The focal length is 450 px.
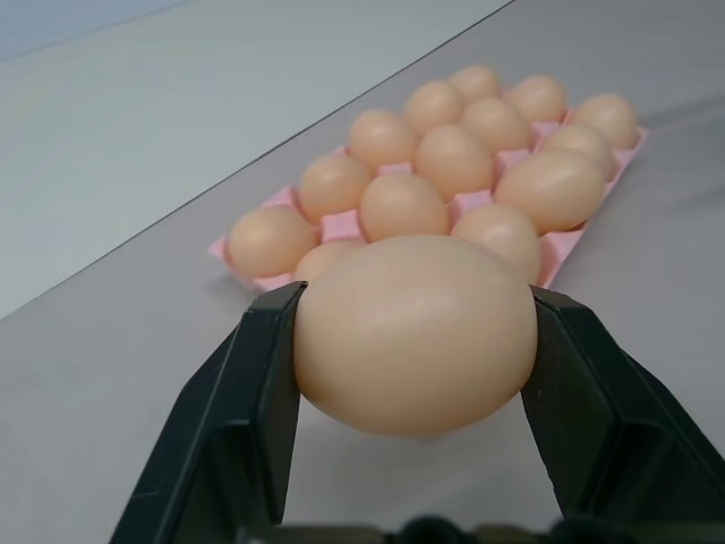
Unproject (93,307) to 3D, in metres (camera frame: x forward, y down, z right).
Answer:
(0.221, 0.017, -0.135)

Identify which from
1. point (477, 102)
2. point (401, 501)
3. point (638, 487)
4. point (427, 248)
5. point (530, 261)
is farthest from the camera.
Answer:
point (477, 102)

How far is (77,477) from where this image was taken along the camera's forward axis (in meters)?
0.16

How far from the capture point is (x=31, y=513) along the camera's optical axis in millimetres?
154

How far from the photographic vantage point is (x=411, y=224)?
0.628 ft

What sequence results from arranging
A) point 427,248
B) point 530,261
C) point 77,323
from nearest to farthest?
point 427,248, point 530,261, point 77,323

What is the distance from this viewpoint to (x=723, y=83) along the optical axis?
350mm

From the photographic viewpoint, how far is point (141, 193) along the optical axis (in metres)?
0.29

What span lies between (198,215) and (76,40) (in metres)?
0.43

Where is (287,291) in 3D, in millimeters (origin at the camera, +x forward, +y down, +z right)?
(94, 4, -16)

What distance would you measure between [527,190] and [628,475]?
0.15 m

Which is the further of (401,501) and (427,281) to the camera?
(401,501)

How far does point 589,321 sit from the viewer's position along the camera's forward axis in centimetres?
7.8

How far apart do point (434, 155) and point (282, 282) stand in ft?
0.32

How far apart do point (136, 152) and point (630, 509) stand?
0.36 metres

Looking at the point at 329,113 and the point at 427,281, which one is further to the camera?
the point at 329,113

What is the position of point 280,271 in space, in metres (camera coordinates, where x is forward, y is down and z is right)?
(0.188, -0.001, -0.035)

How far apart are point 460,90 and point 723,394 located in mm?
214

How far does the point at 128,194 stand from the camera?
0.29 m

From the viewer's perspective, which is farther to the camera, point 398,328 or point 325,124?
point 325,124

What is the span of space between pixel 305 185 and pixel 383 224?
1.87 inches

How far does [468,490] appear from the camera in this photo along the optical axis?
0.15 m

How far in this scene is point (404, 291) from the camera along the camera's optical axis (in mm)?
81
